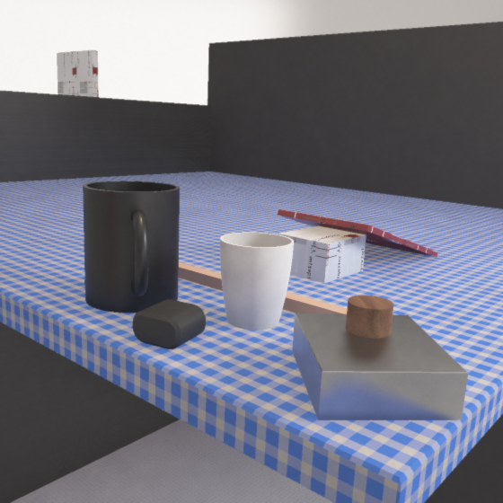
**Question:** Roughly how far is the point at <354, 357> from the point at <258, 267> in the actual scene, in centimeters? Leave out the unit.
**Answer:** 12

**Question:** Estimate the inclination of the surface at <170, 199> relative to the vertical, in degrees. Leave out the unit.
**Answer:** 0

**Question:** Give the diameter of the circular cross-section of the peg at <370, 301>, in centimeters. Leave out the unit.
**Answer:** 3

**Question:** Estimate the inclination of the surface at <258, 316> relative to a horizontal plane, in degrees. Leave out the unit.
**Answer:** 79

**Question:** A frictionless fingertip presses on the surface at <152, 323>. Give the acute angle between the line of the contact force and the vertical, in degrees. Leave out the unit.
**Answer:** 90

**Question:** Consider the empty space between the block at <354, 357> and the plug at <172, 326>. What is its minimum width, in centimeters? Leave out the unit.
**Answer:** 6

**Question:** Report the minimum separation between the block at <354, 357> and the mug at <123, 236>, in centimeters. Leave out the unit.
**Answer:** 11

